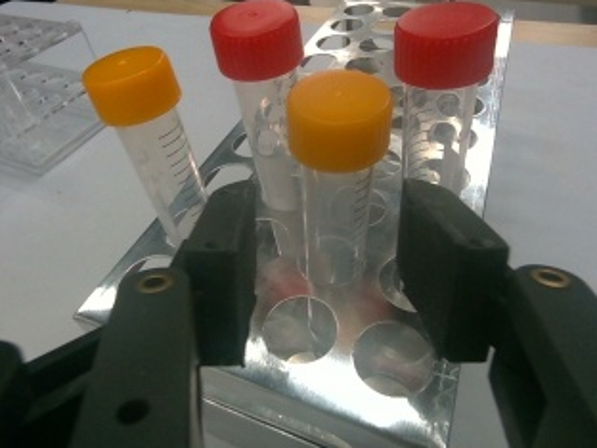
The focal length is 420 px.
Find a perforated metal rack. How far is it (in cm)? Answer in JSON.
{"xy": [341, 381], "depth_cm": 9.8}
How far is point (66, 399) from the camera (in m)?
0.06
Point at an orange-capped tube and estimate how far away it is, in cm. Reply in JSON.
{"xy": [339, 100], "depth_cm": 7.8}
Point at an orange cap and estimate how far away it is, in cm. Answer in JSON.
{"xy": [127, 79], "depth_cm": 9.3}
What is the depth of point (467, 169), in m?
0.14
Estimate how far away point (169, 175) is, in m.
0.11
